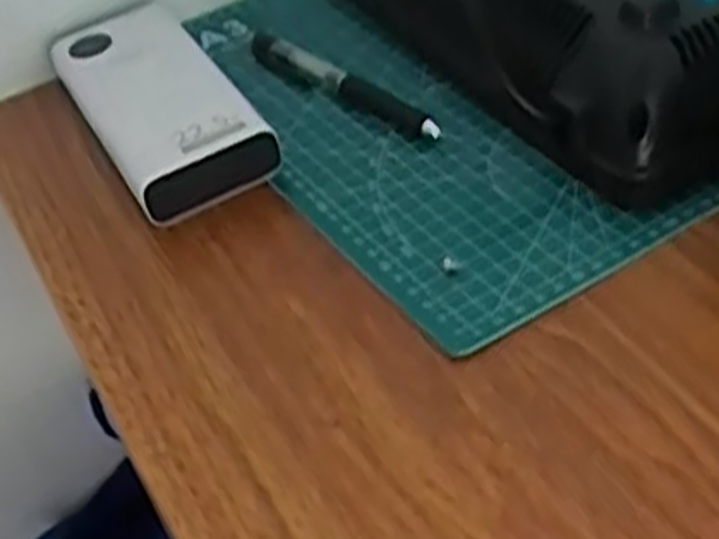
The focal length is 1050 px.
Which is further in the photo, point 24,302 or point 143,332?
point 24,302

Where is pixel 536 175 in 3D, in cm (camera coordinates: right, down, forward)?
(7.8, -4.1, 46.3)

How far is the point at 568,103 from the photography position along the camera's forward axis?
0.464 metres

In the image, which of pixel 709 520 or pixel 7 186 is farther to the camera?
pixel 7 186

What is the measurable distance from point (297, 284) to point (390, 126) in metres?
0.099

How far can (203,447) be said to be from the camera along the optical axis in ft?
1.248

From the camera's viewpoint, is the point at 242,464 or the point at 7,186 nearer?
the point at 242,464

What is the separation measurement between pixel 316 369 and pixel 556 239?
4.49 inches

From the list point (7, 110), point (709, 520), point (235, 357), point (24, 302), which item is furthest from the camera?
point (24, 302)

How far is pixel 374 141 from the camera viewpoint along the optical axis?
490mm

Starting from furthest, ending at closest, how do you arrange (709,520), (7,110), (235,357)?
(7,110), (235,357), (709,520)

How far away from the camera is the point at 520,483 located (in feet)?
1.141

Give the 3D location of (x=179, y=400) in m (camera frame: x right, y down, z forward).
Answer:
(-0.069, 0.050, 0.401)

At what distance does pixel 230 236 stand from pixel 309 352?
0.081 m

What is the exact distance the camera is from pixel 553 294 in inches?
16.17

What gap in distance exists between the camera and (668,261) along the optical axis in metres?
0.417

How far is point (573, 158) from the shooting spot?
1.498 feet

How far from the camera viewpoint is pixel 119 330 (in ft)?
1.401

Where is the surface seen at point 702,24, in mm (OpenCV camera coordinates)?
(144, -103, 441)

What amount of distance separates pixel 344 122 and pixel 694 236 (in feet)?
0.567

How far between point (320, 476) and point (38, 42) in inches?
10.65

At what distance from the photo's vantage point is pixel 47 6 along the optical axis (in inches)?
18.59
